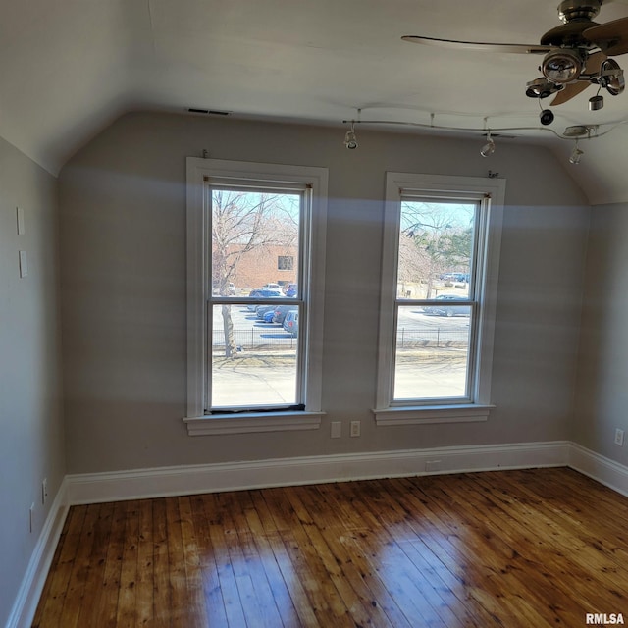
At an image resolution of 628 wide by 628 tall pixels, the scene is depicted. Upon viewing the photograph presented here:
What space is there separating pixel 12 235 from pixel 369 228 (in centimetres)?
224

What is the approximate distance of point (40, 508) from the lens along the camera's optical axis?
8.32ft

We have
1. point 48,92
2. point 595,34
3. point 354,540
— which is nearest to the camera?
point 595,34

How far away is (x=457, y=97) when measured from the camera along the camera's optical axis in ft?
8.86

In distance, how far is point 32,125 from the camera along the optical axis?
2078 mm

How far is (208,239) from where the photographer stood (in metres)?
3.33

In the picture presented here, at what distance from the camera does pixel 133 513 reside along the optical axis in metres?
3.15

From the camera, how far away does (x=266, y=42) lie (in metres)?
2.05

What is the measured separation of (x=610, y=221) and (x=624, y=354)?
3.29ft

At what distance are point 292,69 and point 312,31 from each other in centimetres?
41

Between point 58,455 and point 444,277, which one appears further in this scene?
point 444,277

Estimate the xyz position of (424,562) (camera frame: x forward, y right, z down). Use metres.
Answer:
(2.73, 0.60, 1.35)

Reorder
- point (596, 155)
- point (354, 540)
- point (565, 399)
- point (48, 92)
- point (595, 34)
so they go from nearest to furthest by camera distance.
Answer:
point (595, 34), point (48, 92), point (354, 540), point (596, 155), point (565, 399)

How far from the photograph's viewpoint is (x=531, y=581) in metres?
2.59

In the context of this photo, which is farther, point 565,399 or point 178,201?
point 565,399

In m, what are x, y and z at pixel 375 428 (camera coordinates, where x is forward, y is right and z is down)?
(3.75, 0.46, 0.85)

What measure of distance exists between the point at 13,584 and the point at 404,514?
7.16 ft

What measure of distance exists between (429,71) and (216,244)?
171 cm

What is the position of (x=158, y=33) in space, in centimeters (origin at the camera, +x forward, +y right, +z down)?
(198, -61, -110)

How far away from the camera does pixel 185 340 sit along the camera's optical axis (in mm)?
3326

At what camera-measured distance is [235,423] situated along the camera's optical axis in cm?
347

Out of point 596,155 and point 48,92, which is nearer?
point 48,92

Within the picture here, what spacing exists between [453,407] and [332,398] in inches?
38.3
